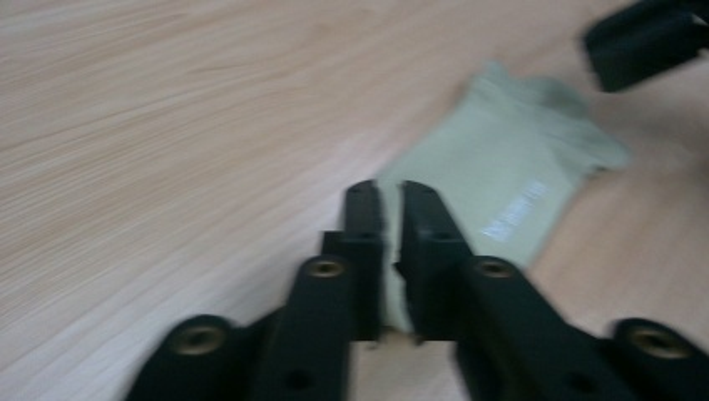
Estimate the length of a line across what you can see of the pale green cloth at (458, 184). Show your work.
True size ≈ 8.0 cm
Opposite edges: (418, 144), (532, 259)
Size in pixels = √((532 - 418)² + (259 - 144)²) = 162 px
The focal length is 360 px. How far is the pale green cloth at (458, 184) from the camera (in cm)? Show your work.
Distance from the camera = focal length × true size / size in pixels = 360 × 8.0 / 162 = 17.8 cm
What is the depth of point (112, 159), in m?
0.176
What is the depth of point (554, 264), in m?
0.171
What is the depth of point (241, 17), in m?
0.253
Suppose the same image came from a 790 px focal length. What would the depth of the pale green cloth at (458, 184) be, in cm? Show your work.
Distance from the camera = focal length × true size / size in pixels = 790 × 8.0 / 162 = 39.0 cm
